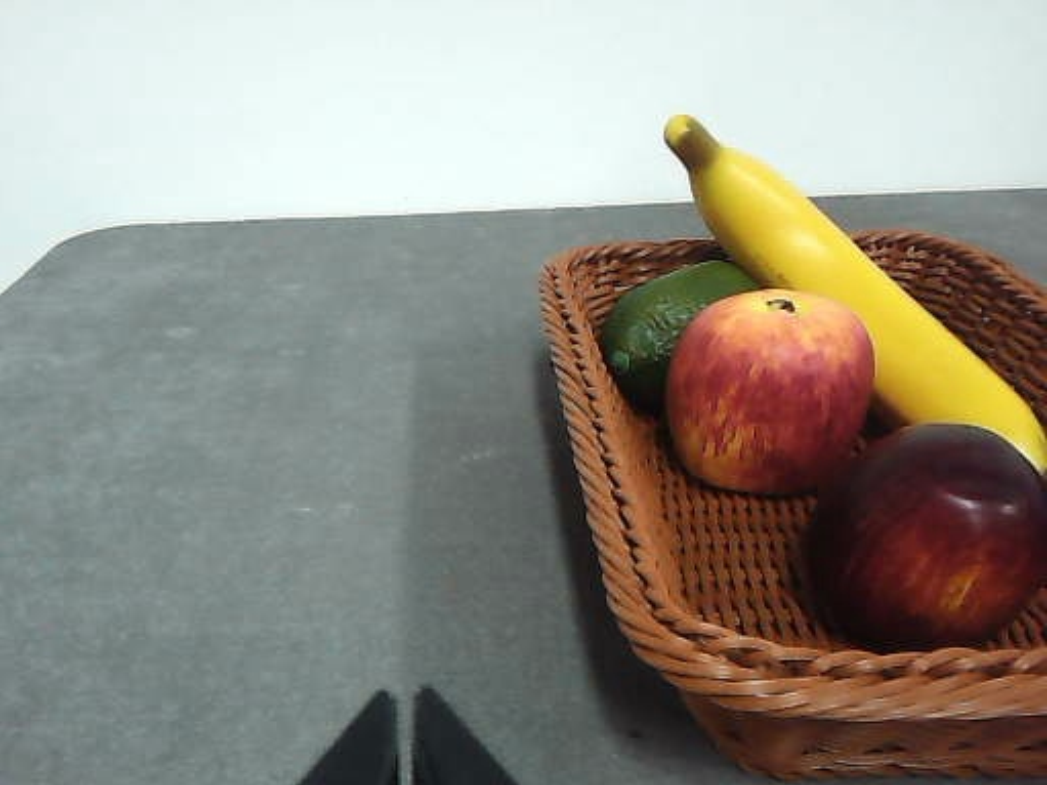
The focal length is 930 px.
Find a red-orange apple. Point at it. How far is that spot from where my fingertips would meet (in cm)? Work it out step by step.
Where the fingertips would meet: pixel (414, 716), depth ≈ 12.3 cm
Red-orange apple: pixel (765, 390), depth ≈ 31.2 cm
Forward = object depth − fingertip depth = 31.2 − 12.3 = 18.9 cm
Right of the fingertips ≈ 11.9 cm
Down from the fingertips ≈ -6.4 cm
Total distance = √(forward² + right² + down²) = √(18.9² + 11.9² + (-6.4)²) = 23.2 cm
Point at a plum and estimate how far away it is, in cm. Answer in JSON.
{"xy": [931, 533], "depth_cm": 24.5}
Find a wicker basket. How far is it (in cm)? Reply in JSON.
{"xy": [761, 685], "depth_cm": 20.5}
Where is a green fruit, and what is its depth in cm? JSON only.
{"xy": [660, 324], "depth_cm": 37.6}
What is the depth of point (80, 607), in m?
0.326
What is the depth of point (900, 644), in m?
0.260
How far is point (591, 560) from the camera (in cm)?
33.5
